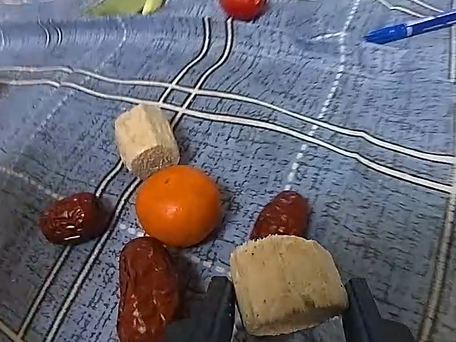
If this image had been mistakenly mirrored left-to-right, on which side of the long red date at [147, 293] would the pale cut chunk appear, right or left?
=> left
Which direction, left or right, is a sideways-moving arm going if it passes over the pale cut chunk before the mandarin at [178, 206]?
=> left
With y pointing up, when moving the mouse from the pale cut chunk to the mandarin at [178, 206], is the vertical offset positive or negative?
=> positive
